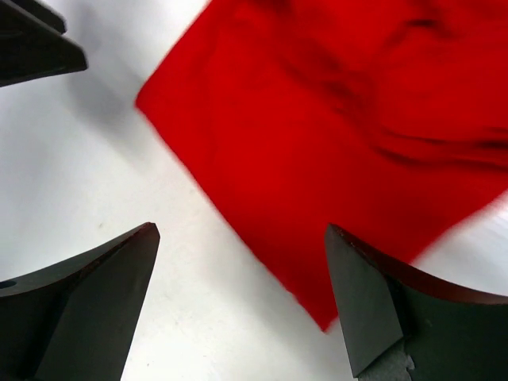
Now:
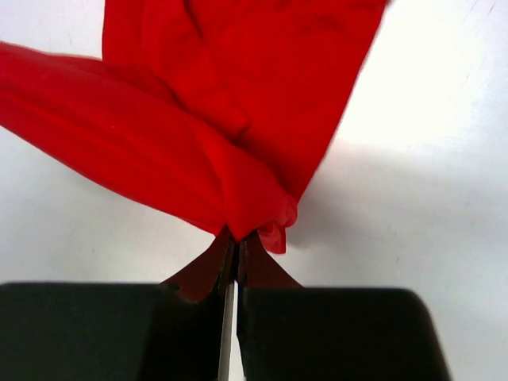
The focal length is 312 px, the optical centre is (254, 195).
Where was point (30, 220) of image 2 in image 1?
[47, 155]
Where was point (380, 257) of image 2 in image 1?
out of view
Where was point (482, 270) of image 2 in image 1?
out of view
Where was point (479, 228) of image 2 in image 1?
out of view
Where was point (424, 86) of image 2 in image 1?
out of view
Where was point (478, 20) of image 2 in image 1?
out of view
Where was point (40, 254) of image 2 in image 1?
[43, 196]
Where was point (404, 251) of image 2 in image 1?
out of view
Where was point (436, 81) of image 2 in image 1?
out of view
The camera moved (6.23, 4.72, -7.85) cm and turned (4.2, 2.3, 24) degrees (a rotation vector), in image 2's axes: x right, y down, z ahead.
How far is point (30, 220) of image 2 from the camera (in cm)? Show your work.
In image 1: (47, 155)
Lens distortion: small
With the camera's turn undone = (47, 155) rotated by (-4.2, -2.3, -24) degrees = (34, 269)
Shift in y = 269 - 220 = 49 px
Pixels from centre = 269 - 195 = 74 px
Depth = (focal length × move down - pixels from centre × move ahead) / shift = (312 × 4.72 - 74 × (-7.85)) / 49 = (1472.64 - (-580.9)) / 49 = 2053.54 / 49 = 41.9 cm
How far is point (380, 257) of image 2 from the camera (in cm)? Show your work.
In image 1: out of view, so can't triangulate
Depth by eye ≈ 26.3 cm
